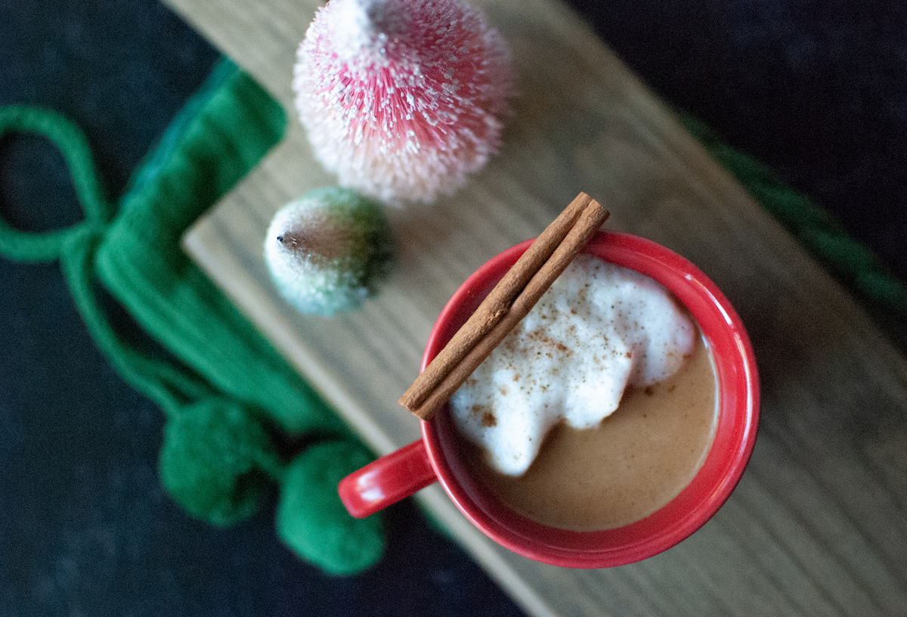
[request] Need the pair of cinnamon sticks at (506, 305)'s length.
A. 73 mm
B. 40 mm
C. 12 mm
D. 22 mm
[reply] A.
[request] Would you mind estimating how wide the pair of cinnamon sticks at (506, 305) is? (Unit: millimetres)
[reply] 11 mm
[request] please estimate depth for the red ceramic mug at (582, 544)
A. 158 mm
B. 228 mm
C. 328 mm
[reply] B.
[request] Of the two, the brown beverage at (617, 454) and the green pom pom at (326, 511), which one is farther back?
A. the green pom pom
B. the brown beverage
[reply] A.
[request] Please work out how wide the hot drink at (592, 444) is.
A. 74 mm
B. 112 mm
[reply] A.
[request] Grasp planning: width of the red ceramic mug at (582, 544)?
A. 49 mm
B. 86 mm
[reply] B.
[request] Estimate the distance that separates the green pom pom at (326, 511) and the pair of cinnamon sticks at (506, 305).
A. 146 mm
B. 292 mm
[reply] A.
[request] Please work out how wide the green pom pom at (326, 511) is.
A. 41 mm
B. 78 mm
[reply] A.
